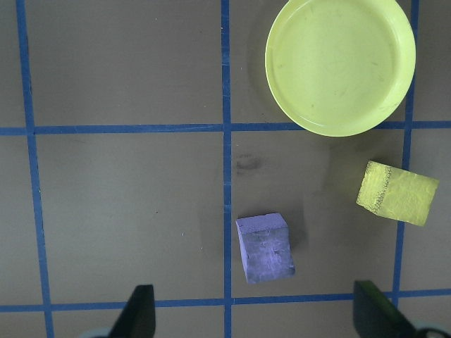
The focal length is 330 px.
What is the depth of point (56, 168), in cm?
40.8
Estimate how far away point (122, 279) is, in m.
0.43
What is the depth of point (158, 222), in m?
0.42
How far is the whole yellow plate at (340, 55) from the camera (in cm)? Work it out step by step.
Physical size ~ 18.0 cm
Edges: (266, 68), (414, 68)
Size in pixels = 414 - 266 = 148 px
Depth = focal length * physical size / size in pixels = 330 * 18.0 / 148 = 40.1 cm
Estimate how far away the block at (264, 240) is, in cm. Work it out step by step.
Physical size ~ 7.8 cm
Edges: (260, 216), (271, 280)
Size in pixels = sqrt((271 - 260)**2 + (280 - 216)**2) = 65 px
Depth = focal length * physical size / size in pixels = 330 * 7.8 / 65 = 39.6 cm
